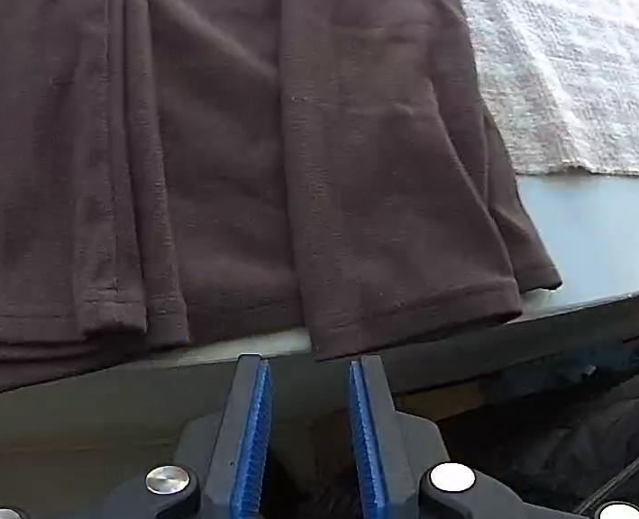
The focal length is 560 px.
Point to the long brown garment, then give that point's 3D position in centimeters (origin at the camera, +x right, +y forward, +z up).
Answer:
(213,49), at (-4.7, 22.7, 9.2)

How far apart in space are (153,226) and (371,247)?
0.275 ft

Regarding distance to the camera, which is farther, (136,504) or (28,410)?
(28,410)

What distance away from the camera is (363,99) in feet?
0.76

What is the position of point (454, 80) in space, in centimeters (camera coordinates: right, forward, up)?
(6.5, 25.1, 8.5)

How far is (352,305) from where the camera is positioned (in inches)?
8.25

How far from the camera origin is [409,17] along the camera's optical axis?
0.26 metres

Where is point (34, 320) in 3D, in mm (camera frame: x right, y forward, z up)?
(-98, 172, -22)

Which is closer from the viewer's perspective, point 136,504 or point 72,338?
point 136,504

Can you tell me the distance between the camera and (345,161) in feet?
0.73

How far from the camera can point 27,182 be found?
0.19 meters

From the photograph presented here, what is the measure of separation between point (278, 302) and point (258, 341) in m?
0.02

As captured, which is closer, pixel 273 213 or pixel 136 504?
pixel 136 504

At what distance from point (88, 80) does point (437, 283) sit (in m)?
0.16

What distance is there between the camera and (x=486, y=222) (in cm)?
22.8

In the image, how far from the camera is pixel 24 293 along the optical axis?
6.90 inches

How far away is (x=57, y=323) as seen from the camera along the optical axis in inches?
6.88

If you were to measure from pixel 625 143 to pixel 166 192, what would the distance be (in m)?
0.25
